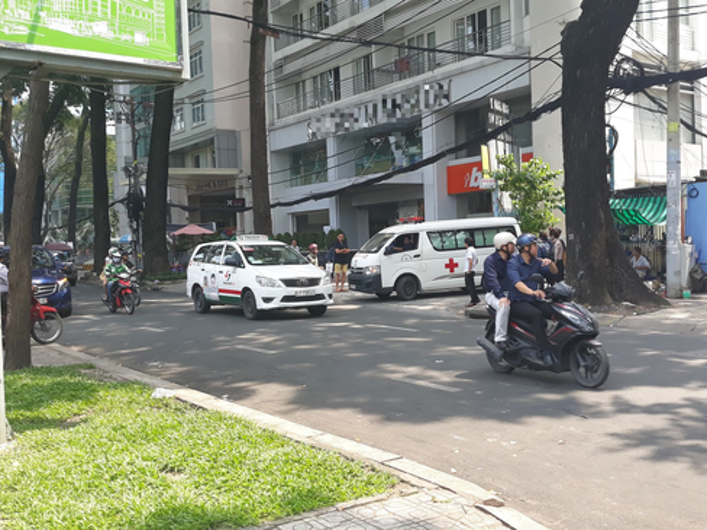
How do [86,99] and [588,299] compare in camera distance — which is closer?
[588,299]

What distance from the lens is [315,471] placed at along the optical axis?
4.96m

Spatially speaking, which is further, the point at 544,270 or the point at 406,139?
the point at 406,139

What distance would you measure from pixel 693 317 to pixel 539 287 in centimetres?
600

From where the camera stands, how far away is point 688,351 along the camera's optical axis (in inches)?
385

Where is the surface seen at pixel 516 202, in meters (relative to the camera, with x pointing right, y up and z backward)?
(4.39, 1.70, -20.07)

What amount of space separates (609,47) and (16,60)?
11.1 metres

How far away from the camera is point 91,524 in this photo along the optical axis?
421cm

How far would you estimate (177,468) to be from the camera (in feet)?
17.2

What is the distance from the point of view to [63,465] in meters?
5.36

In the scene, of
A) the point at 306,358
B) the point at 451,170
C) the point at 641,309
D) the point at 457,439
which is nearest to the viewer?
the point at 457,439

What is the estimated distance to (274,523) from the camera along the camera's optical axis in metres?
4.17

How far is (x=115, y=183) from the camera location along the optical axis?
55987 mm

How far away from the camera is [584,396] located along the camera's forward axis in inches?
291

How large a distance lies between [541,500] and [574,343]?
11.3ft

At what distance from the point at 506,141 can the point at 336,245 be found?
20.1 ft

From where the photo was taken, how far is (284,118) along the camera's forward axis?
3785 centimetres

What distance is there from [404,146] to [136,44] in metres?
24.3

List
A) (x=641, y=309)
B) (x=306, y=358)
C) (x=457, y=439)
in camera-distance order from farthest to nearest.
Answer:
(x=641, y=309) > (x=306, y=358) > (x=457, y=439)

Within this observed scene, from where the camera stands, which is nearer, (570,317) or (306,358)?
(570,317)

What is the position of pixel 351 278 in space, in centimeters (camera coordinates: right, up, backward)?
(-5, -35, -1938)

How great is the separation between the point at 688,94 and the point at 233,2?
25.7m

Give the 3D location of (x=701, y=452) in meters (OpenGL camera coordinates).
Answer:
(2.54, -1.37, -5.39)
